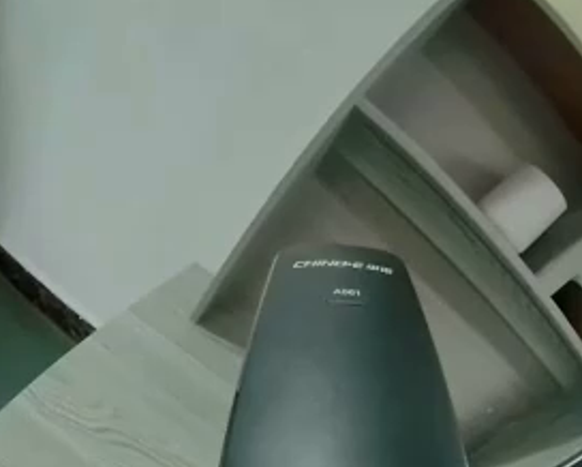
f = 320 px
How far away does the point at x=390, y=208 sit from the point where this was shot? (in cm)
46.9 centimetres
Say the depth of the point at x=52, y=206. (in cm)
65.6 centimetres
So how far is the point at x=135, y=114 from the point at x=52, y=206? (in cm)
29.0 centimetres
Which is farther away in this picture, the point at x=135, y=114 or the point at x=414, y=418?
the point at x=135, y=114
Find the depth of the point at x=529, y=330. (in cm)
43.3 centimetres
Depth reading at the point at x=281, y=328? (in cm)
10.2 centimetres
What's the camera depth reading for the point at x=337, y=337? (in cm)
9.4 centimetres
